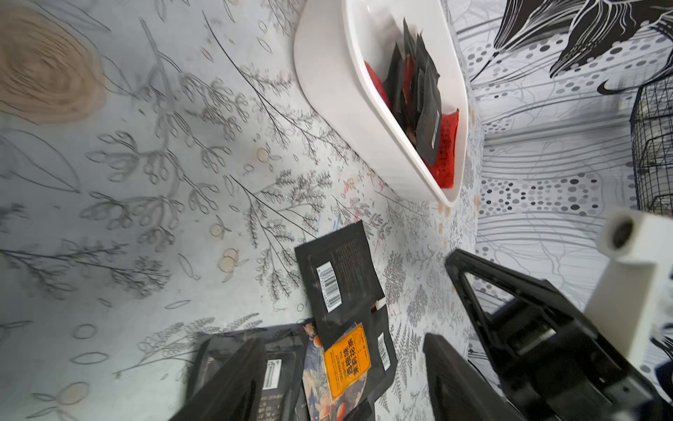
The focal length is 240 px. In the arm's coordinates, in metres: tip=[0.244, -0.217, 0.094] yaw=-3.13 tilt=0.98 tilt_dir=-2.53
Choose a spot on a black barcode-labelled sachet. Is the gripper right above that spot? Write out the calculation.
Black barcode-labelled sachet: pixel (326, 271)
Spot straight below the gripper: (236, 300)
Error right in the picture ≈ 0.074 m
Error up in the picture ≈ 0.005 m
Picture right, in the arm's axes = (cos(yaw), sin(yaw)) = (cos(-3.13), sin(-3.13)) = (-1.000, -0.012)
Picture up, in the arm's axes = (-sin(yaw), cos(yaw)) = (0.012, -1.000)
Move = error right × picture right + error up × picture up = 0.074 × (-1.000, -0.012) + 0.005 × (0.012, -1.000) = (-0.074, -0.006) m
Target = tip + move = (0.244, -0.217) + (-0.074, -0.006) = (0.170, -0.223) m
Length of the move = √((-0.074)² + (-0.006)²) = 0.074 m
Lined up (within 0.02 m)? 0.074 ≥ 0.02, so no
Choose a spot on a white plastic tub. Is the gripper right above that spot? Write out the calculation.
White plastic tub: pixel (349, 32)
Spot straight below the gripper: (236, 300)
Error right in the picture ≈ 0.027 m
Error up in the picture ≈ 0.142 m
Picture right, in the arm's axes = (cos(yaw), sin(yaw)) = (cos(-3.13), sin(-3.13)) = (-1.000, -0.012)
Picture up, in the arm's axes = (-sin(yaw), cos(yaw)) = (0.012, -1.000)
Move = error right × picture right + error up × picture up = 0.027 × (-1.000, -0.012) + 0.142 × (0.012, -1.000) = (-0.025, -0.142) m
Target = tip + move = (0.244, -0.217) + (-0.025, -0.142) = (0.219, -0.359) m
Length of the move = √((-0.025)² + (-0.142)²) = 0.144 m
Lined up (within 0.02 m)? 0.144 ≥ 0.02, so no
